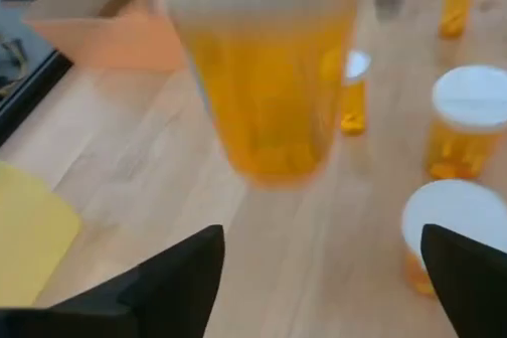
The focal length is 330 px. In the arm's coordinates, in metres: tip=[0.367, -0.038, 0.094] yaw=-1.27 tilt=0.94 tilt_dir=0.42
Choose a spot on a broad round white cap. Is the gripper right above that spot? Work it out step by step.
Broad round white cap: at (358, 60)
Where the gripper would land: (342, 310)
Gap right in the image ≈ 0.026 m
Gap up in the image ≈ 0.141 m
Image right, in the arm's axes = (cos(yaw), sin(yaw)) = (cos(-1.27), sin(-1.27)) = (0.296, -0.955)
Image up, in the arm's axes = (-sin(yaw), cos(yaw)) = (0.955, 0.296)
Move = gap right × image right + gap up × image up = 0.026 × (0.296, -0.955) + 0.141 × (0.955, 0.296) = (0.142, 0.017) m
Goal = tip + move = (0.367, -0.038) + (0.142, 0.017) = (0.509, -0.021) m
Distance to move = √(0.142² + 0.017²) = 0.143 m
Lined up (within 0.02 m)? 0.143 ≥ 0.02, so no
